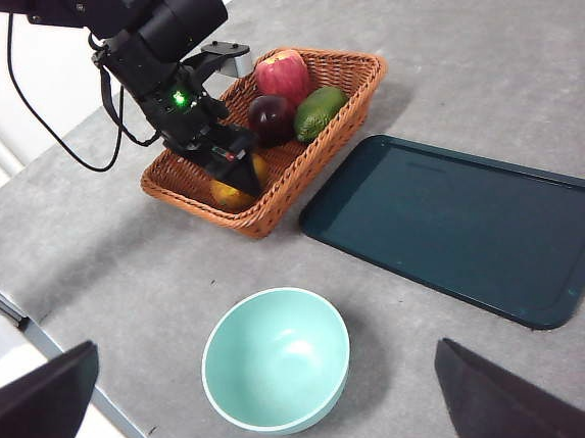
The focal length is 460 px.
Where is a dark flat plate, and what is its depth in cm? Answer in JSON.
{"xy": [443, 224], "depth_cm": 45.0}
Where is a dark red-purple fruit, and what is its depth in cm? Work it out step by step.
Pixel: (272, 114)
Edges: (271, 95), (271, 146)
Span in pixels = 146 - 95 = 51 px
True span ≈ 6.1 cm
Distance = focal length * true span / span in pixels = 460 * 6.1 / 51 = 55.0 cm
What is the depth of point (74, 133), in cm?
81.1
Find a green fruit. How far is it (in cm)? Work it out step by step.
Pixel: (319, 110)
Edges: (296, 135), (336, 87)
Span in pixels = sqrt((336 - 296)^2 + (135 - 87)^2) = 62 px
True span ≈ 7.4 cm
Distance = focal length * true span / span in pixels = 460 * 7.4 / 62 = 54.9 cm
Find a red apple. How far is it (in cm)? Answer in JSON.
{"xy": [282, 70], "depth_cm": 57.8}
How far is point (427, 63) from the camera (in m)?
0.624
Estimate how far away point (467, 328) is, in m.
0.383
